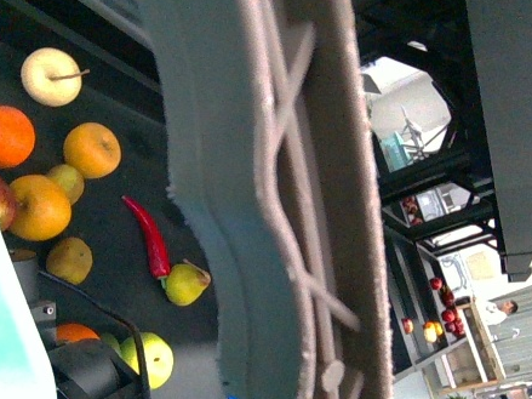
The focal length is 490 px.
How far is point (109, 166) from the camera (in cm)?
71.7
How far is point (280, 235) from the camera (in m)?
0.062
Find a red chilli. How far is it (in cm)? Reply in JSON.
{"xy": [150, 238], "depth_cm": 79.9}
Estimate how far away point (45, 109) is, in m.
0.713
